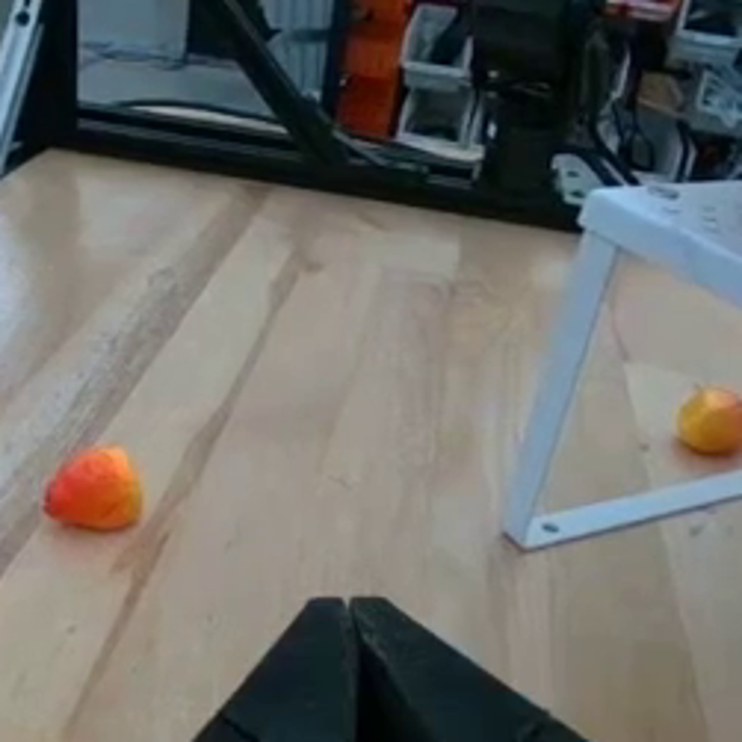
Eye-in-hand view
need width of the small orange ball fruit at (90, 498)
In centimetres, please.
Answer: 3.3
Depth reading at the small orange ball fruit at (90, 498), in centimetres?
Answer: 34.6
